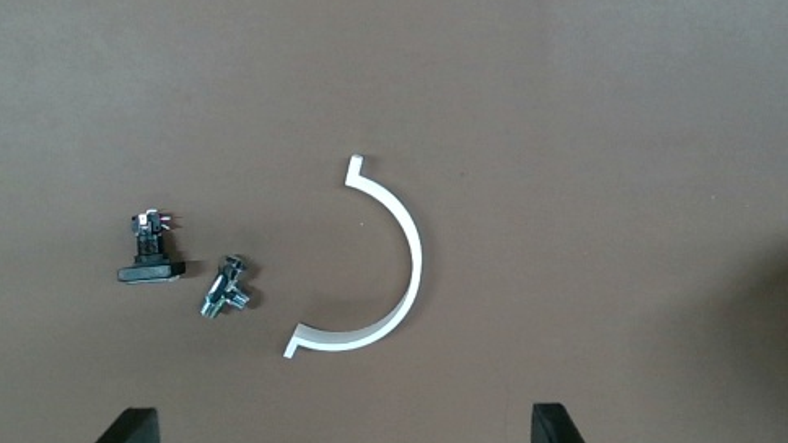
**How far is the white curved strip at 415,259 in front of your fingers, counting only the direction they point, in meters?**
0.386m

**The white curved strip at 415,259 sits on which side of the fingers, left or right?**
right

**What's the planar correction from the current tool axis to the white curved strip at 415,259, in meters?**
right 0.033m, down 0.040m

